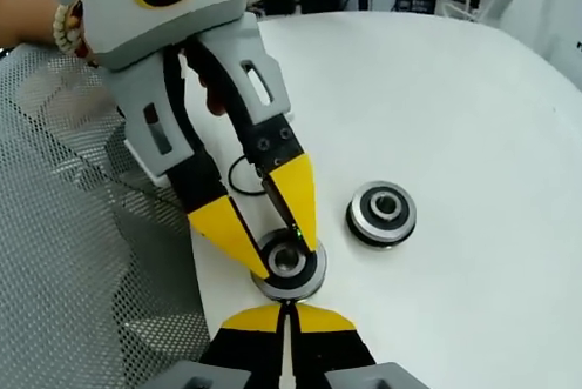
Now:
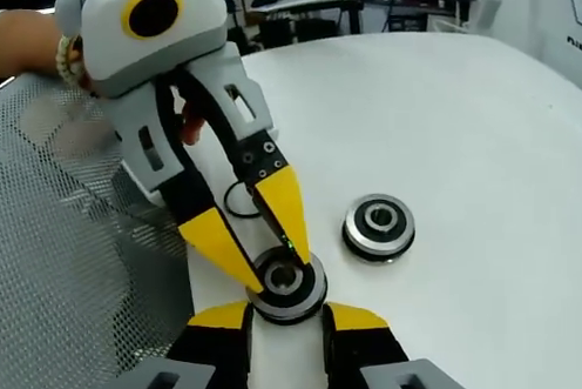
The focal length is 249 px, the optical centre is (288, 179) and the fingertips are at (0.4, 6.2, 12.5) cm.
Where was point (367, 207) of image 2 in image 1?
[373, 194]
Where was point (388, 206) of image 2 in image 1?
[393, 194]
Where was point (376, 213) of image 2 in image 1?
[381, 200]
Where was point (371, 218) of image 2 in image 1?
[376, 204]
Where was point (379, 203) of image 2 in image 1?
[385, 191]
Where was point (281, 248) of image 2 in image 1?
[285, 230]
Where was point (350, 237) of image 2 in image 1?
[354, 222]
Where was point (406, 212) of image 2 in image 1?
[410, 202]
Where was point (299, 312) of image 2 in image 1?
[300, 295]
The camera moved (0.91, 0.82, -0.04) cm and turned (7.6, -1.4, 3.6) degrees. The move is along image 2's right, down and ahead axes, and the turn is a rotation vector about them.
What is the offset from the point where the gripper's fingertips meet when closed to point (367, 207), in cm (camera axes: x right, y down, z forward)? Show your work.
Match in image 1: (373, 194)
Lens distortion: small
Corrected for the turn = (373, 194) rotated by (-7.6, 1.4, -3.6) degrees = (383, 222)
Disparity in x = 383 - 367 = 16 px
Pixels from centre = 383 - 288 = 95 px
Depth = (focal length * move right - pixels from centre * move ahead) / disparity = (249 * 0.91 - 95 * (-0.04)) / 16 = (226.59 - (-3.8)) / 16 = 230.39 / 16 = 14.4 cm
Right of the camera ~ 4.8 cm
Down from the camera ~ 1.7 cm
Offset = (right, down, depth) - fingertips = (4.8, 1.7, 14.4) - (0.4, 6.2, 12.5) = (4.4, -4.5, 1.9) cm
Between the fingers? no
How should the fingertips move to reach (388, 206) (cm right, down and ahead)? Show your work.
Match in image 1: (393, 194)
Lens distortion: small
Corrected for the turn = (393, 194) rotated by (-7.6, 1.4, -3.6) degrees = (404, 221)
Disparity in x = 404 - 388 = 16 px
Pixels from centre = 404 - 288 = 116 px
Depth = (focal length * move right - pixels from centre * move ahead) / disparity = (249 * 0.91 - 116 * (-0.04)) / 16 = (226.59 - (-4.64)) / 16 = 231.23 / 16 = 14.5 cm
Right of the camera ~ 6.2 cm
Down from the camera ~ 1.6 cm
Offset = (right, down, depth) - fingertips = (6.2, 1.6, 14.5) - (0.4, 6.2, 12.5) = (5.8, -4.6, 2.0) cm
Between the fingers? no
